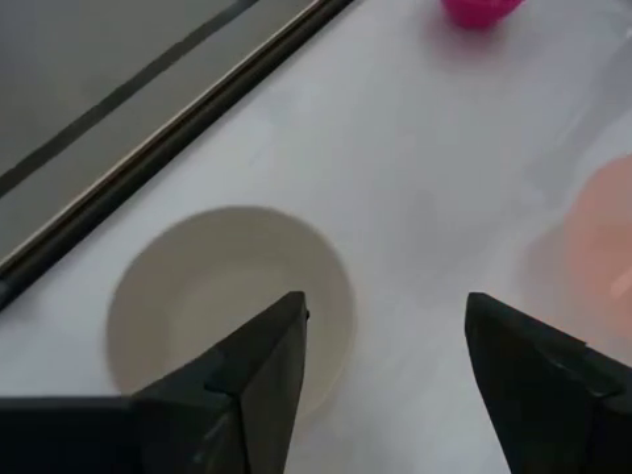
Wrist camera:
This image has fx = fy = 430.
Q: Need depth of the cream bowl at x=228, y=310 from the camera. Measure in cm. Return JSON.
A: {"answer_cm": 37.5}
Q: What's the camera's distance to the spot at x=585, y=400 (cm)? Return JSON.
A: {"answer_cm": 5.7}
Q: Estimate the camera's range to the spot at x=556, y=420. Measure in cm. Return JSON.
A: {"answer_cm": 6.5}
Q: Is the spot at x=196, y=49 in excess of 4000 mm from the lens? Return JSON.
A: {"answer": false}
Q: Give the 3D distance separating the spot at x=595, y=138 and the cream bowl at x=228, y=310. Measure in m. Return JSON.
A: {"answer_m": 0.424}
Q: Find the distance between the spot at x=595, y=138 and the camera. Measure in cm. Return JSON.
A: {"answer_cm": 44.1}
